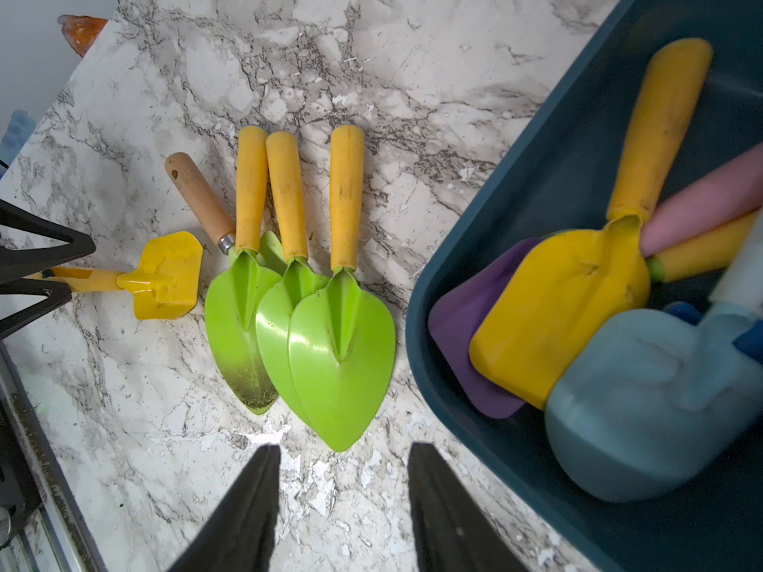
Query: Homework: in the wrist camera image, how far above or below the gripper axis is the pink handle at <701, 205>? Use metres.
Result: 0.051 up
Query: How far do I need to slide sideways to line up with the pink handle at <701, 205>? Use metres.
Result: 0.171 right
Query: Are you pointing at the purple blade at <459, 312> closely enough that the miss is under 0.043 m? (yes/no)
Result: no
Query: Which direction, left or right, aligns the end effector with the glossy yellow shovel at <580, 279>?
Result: right
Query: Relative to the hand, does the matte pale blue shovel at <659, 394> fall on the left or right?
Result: right
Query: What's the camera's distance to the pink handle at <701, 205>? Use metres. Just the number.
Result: 0.151
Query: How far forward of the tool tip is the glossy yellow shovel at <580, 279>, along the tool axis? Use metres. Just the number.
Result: 0.077
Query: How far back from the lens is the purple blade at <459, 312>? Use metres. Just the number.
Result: 0.171
